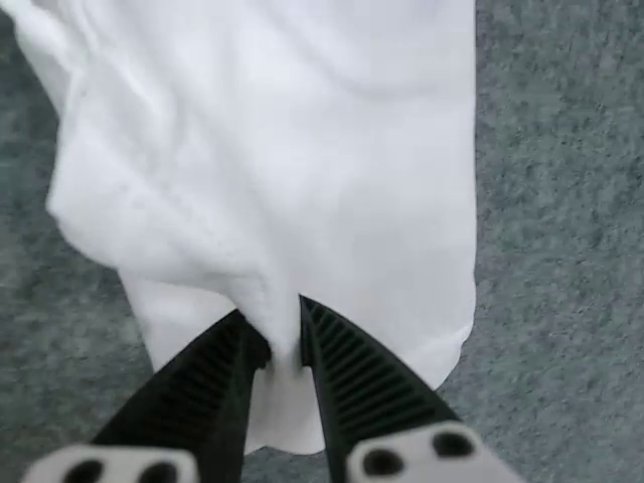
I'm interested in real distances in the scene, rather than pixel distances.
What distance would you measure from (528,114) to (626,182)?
8.4cm

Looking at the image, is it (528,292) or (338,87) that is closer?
(338,87)

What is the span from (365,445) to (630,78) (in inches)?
7.92

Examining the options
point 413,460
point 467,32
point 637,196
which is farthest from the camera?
point 637,196

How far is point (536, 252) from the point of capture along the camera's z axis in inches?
8.76

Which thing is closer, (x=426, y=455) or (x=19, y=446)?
(x=426, y=455)

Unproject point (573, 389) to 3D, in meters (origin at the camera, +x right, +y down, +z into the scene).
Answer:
(0.164, 0.099, 0.293)

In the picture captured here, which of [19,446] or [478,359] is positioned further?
[478,359]

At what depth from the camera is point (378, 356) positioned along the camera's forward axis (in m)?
0.099

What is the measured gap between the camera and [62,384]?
0.157 meters

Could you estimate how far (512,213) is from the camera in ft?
0.666

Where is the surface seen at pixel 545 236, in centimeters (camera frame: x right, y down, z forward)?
(11.0, 0.1, 22.0)

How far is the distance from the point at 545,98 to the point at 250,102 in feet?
0.397

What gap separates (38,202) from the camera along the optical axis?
0.420 feet

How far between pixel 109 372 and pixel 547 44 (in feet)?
0.653

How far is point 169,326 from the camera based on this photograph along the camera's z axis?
5.82 inches

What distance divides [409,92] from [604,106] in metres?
0.103

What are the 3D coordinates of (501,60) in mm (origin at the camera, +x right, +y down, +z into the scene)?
(67, -63, 166)

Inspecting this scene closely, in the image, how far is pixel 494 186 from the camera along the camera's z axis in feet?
0.629

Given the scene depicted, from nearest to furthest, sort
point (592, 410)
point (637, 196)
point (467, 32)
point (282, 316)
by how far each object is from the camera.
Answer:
point (282, 316) < point (467, 32) < point (637, 196) < point (592, 410)

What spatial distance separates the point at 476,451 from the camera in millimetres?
74

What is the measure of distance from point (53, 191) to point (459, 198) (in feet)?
0.440

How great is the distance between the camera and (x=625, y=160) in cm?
21.7
